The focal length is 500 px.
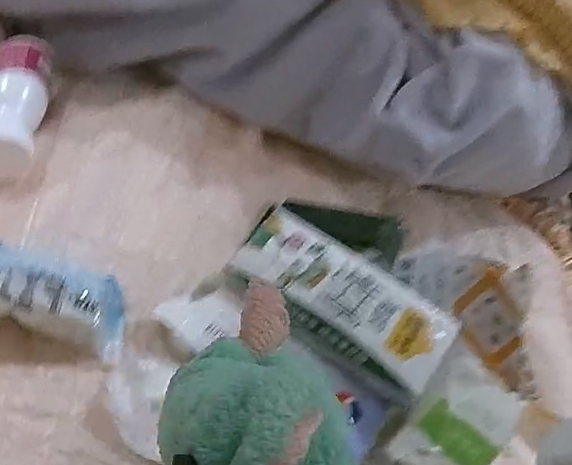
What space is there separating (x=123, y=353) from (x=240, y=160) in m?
0.178

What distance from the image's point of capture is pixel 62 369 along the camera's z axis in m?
0.208

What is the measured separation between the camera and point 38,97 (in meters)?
0.297

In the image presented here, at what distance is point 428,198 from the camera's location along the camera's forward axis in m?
0.403

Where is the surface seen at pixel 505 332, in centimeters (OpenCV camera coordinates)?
(13.5, 5.4, 28.3)

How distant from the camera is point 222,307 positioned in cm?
24.9

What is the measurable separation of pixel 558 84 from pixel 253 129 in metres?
0.268

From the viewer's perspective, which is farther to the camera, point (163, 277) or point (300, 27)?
point (300, 27)

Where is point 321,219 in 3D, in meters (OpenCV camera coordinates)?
(0.022, -0.008, 0.313)

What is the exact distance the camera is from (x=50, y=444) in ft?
0.593

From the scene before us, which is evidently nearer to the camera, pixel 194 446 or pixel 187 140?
pixel 194 446

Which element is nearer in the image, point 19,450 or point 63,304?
point 19,450

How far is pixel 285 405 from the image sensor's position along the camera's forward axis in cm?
11.0

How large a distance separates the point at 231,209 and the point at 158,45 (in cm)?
13.8

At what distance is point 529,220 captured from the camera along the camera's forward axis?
0.427 metres

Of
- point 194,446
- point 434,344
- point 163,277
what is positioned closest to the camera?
point 194,446

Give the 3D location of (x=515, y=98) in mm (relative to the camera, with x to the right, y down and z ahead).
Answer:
(164, -103, 328)

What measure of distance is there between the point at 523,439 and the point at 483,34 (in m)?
0.275

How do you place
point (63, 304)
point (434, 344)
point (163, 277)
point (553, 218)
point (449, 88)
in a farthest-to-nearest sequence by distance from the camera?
point (553, 218) > point (449, 88) > point (163, 277) > point (434, 344) > point (63, 304)

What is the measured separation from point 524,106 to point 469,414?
225mm

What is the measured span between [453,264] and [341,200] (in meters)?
0.105

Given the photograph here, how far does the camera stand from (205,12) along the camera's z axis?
0.327 metres

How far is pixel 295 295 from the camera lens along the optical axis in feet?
0.811
